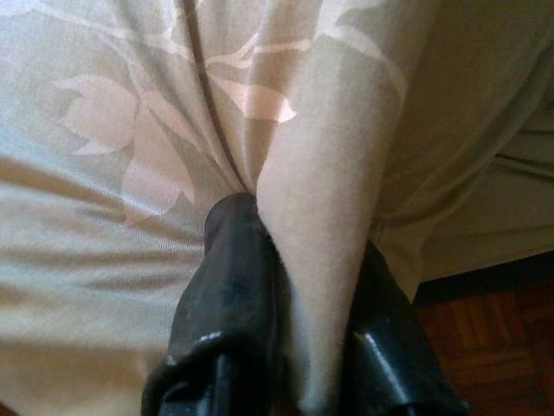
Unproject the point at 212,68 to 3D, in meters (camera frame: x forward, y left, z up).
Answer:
(0.090, 0.017, 0.036)

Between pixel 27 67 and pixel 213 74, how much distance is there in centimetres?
5.6

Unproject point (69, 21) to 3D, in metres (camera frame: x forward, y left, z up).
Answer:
(0.096, 0.058, 0.052)

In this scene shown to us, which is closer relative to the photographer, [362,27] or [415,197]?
[362,27]

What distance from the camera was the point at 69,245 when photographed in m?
0.10

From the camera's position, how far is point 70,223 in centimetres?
9.9

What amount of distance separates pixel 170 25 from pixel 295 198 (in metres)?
0.06

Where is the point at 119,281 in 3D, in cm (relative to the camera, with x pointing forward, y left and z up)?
(9.8, 4.4, -2.1)

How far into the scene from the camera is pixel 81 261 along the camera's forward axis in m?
0.10

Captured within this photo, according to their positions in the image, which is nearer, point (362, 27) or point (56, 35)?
point (362, 27)

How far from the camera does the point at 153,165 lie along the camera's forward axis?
0.315ft

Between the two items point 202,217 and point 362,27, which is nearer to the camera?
point 362,27

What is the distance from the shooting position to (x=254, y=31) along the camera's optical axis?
83 millimetres

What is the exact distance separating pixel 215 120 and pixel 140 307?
0.185ft

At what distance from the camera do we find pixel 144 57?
0.09 metres

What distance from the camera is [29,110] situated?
10.0 cm

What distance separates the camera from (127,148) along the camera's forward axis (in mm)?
96

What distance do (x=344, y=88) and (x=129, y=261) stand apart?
0.07 m

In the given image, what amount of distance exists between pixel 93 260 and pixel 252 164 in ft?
0.18

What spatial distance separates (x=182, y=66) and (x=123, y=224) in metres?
0.05

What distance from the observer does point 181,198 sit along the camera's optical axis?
97 millimetres
